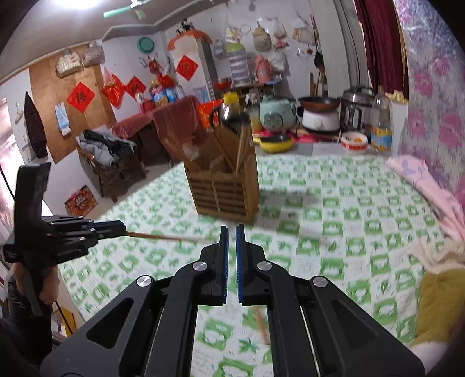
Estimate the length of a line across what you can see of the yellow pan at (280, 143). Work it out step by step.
Physical size ≈ 15.0 cm
Edge pixels: (260, 147), (293, 141)
Size in pixels = sqrt((293 - 260)^2 + (147 - 141)^2) = 34 px
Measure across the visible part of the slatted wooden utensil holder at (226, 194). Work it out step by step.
Physical size ≈ 20.3 cm
Edge pixels: (218, 127), (224, 218)
Size in pixels = sqrt((224 - 218)^2 + (218 - 127)^2) = 91 px
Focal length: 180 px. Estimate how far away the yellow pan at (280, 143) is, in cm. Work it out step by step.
Distance from the camera = focal length * physical size / size in pixels = 180 * 15.0 / 34 = 79.4 cm
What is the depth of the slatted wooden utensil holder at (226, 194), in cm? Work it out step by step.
Distance from the camera = focal length * physical size / size in pixels = 180 * 20.3 / 91 = 40.2 cm
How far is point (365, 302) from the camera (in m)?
0.162
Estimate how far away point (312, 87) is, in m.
1.975
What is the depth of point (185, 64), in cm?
216.6
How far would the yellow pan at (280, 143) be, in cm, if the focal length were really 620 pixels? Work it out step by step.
Distance from the camera = focal length * physical size / size in pixels = 620 * 15.0 / 34 = 273.5 cm
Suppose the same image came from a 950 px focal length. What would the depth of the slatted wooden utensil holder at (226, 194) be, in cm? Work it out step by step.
Distance from the camera = focal length * physical size / size in pixels = 950 * 20.3 / 91 = 211.9 cm
